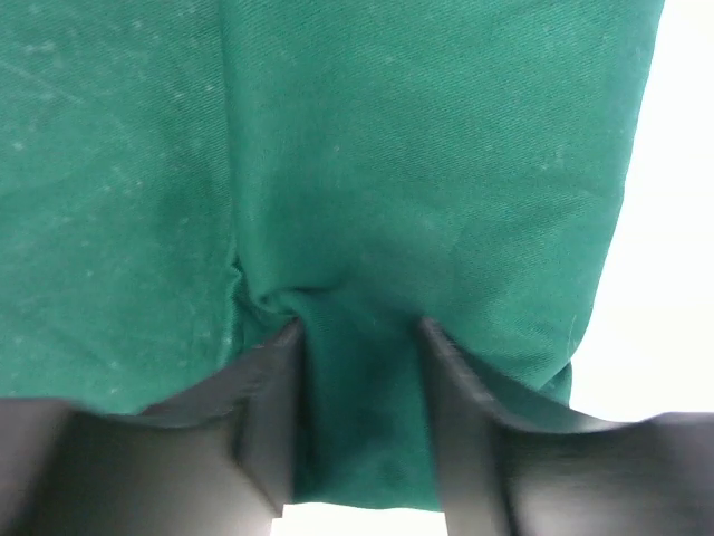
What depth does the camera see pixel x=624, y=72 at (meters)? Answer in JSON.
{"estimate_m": 0.124}
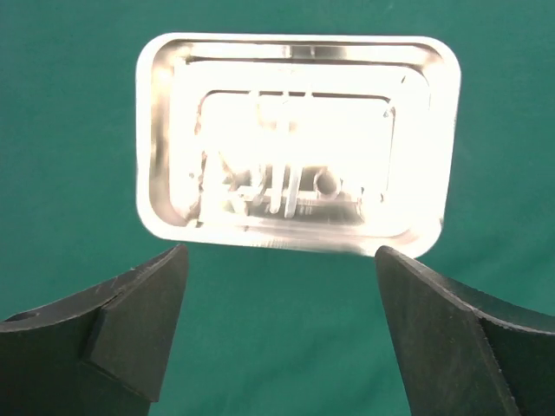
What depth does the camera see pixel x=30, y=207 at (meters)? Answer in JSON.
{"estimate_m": 0.346}
